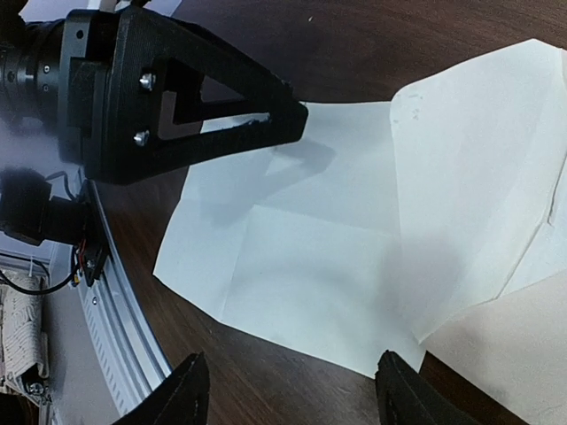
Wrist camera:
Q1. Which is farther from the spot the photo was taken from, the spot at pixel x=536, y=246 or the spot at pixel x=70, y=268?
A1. The spot at pixel x=70, y=268

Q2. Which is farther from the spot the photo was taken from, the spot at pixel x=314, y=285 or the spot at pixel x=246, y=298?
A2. The spot at pixel x=246, y=298

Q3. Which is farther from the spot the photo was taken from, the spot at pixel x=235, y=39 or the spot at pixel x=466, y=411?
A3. The spot at pixel x=235, y=39

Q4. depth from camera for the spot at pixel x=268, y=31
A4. Approx. 0.228 metres

